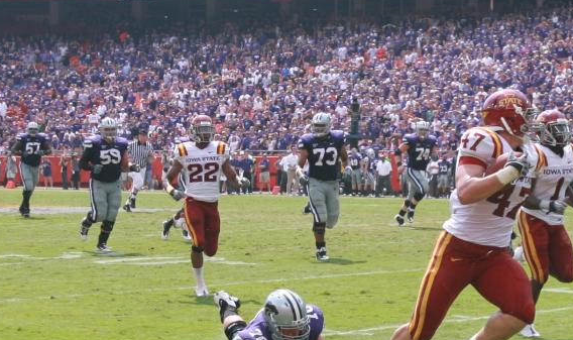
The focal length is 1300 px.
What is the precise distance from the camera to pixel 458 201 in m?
7.39

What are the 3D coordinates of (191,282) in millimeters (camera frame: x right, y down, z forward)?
(-1086, 1286, 14753)

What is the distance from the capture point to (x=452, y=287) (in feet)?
24.5

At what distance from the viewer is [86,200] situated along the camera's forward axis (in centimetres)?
3402

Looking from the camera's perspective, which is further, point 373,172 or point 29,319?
point 373,172

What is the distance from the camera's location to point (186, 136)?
4519 centimetres

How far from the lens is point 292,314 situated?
8.06 metres

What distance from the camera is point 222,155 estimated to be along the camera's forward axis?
14.5 metres

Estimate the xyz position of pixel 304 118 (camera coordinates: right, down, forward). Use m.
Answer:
(0.59, -1.72, 43.56)

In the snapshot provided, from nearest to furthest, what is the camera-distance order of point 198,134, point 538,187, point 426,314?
point 426,314, point 538,187, point 198,134

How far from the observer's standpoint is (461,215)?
24.7 feet

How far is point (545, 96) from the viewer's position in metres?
38.3

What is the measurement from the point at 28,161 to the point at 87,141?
7218 mm

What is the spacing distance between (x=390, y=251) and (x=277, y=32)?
112ft

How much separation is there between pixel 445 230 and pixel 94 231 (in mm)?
15348

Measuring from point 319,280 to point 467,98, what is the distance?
26040 mm

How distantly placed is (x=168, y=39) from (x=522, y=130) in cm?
4758

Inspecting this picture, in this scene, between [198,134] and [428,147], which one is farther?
[428,147]

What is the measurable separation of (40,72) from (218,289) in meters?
42.2

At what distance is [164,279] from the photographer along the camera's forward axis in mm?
15060

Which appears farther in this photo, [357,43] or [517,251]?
[357,43]

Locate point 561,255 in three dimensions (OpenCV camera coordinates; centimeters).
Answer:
(228, 71, 1081)

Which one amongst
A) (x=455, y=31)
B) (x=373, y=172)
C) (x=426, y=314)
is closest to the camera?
(x=426, y=314)
